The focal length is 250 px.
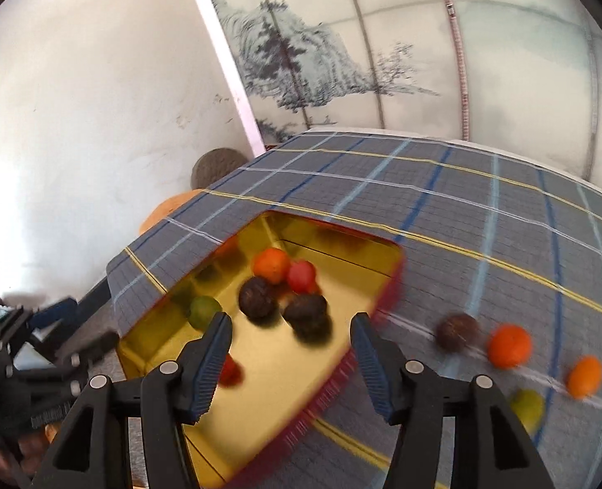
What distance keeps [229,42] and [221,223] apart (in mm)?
1605

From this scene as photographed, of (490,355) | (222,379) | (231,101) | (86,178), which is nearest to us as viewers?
(490,355)

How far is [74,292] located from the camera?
1.172m

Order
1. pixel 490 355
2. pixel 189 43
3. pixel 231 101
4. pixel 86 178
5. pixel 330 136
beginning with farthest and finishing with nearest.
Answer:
pixel 231 101, pixel 189 43, pixel 86 178, pixel 330 136, pixel 490 355

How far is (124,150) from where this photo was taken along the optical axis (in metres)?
1.196

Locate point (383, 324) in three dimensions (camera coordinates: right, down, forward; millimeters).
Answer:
(71, 68, 203)

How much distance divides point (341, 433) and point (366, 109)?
50.11 inches

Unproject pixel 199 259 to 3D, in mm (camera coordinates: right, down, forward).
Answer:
(-145, 21, 343)

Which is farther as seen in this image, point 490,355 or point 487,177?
point 487,177

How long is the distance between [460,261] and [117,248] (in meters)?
1.774

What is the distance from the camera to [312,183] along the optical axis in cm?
42.9

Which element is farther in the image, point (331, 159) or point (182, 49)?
point (182, 49)

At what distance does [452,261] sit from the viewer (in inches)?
9.15

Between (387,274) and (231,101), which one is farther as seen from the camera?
(231,101)

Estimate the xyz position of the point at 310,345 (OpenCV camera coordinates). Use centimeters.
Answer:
(0.9, 8.7, 20.6)

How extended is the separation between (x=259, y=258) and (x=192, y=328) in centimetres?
10.7

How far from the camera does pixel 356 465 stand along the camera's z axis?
11.9cm

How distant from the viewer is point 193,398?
0.062 m

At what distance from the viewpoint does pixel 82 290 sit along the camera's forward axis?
1.216 m

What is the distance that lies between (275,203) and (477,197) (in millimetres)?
316

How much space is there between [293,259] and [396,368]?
0.226 meters

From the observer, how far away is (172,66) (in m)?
1.184

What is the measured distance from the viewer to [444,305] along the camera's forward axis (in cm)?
19.9
